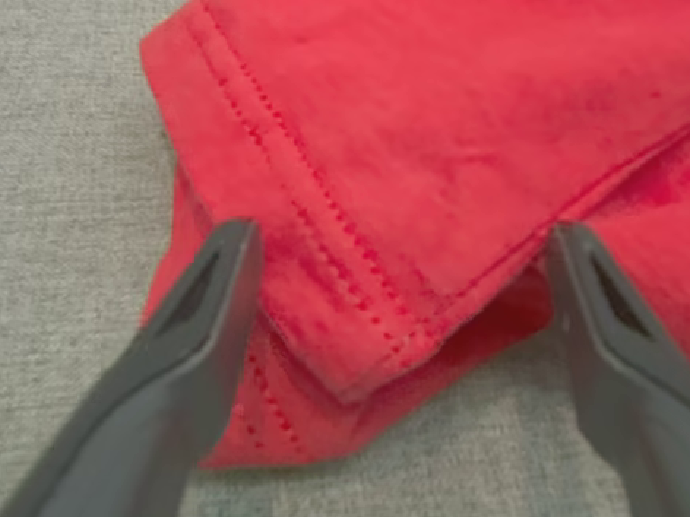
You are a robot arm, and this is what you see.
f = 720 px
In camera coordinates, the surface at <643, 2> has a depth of 12.3 centimetres.
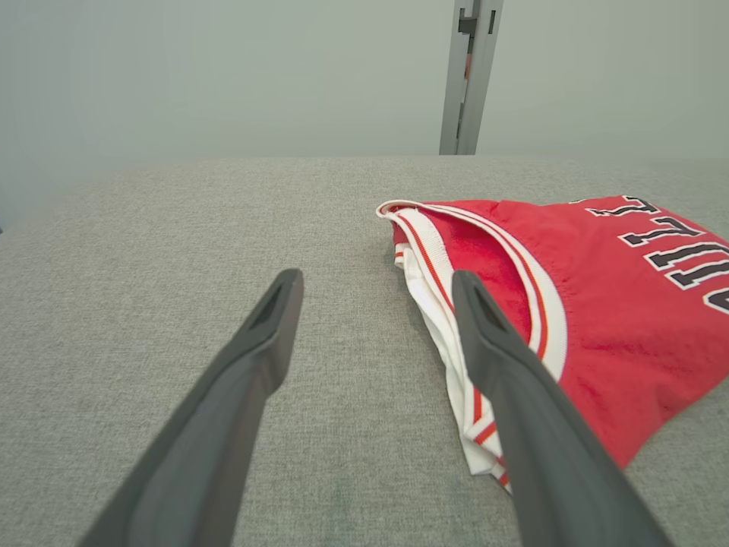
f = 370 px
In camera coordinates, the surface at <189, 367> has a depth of 20.2 centimetres.
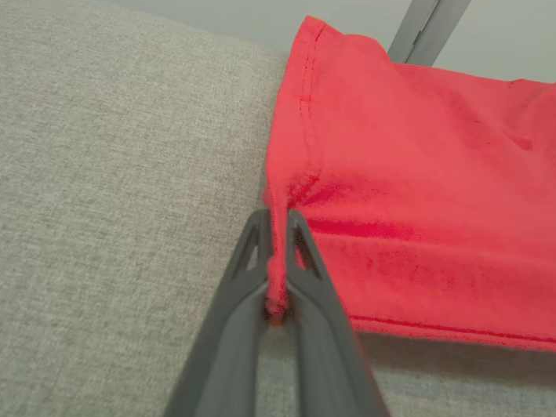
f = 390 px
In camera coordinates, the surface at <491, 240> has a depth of 16.1 centimetres.
